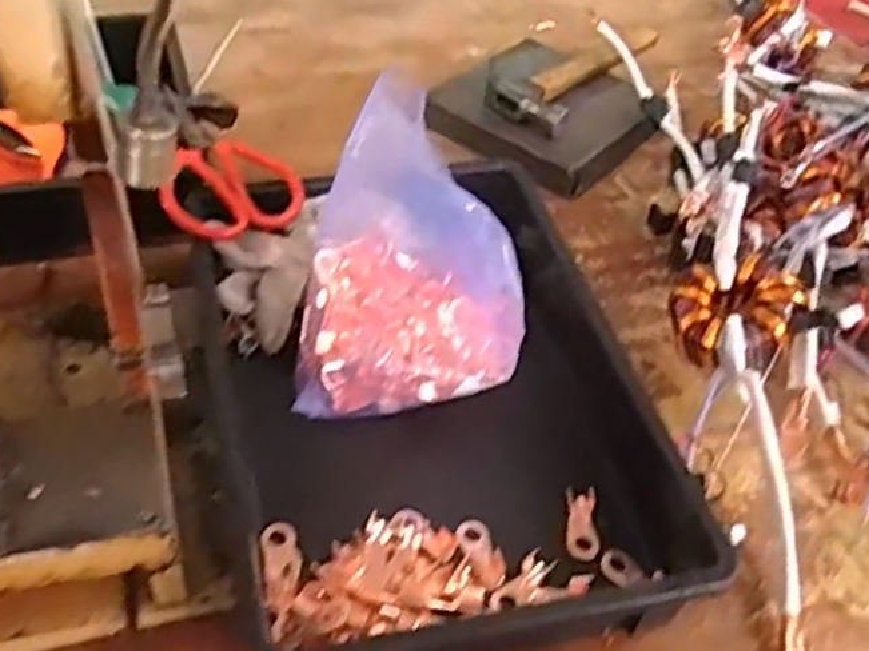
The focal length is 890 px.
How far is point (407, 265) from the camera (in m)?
0.487
